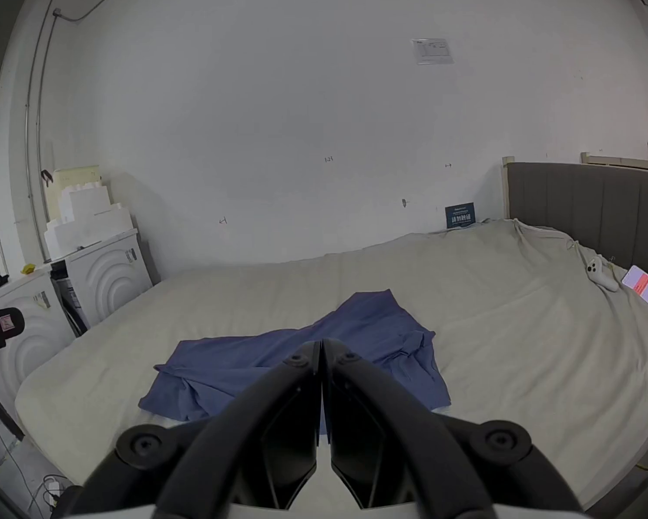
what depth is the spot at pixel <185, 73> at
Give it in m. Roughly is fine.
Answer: Its depth is about 1.01 meters.
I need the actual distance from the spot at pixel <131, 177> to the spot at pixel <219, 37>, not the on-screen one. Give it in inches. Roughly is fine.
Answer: Around 41 inches, point to point.
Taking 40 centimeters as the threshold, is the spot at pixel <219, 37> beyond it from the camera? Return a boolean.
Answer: True
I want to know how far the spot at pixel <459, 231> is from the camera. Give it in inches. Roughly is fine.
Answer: It's roughly 42 inches from the lens.
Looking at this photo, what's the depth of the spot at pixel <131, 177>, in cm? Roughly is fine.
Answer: Its depth is about 125 centimeters.
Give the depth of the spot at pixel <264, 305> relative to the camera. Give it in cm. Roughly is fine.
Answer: That's 81 centimeters.
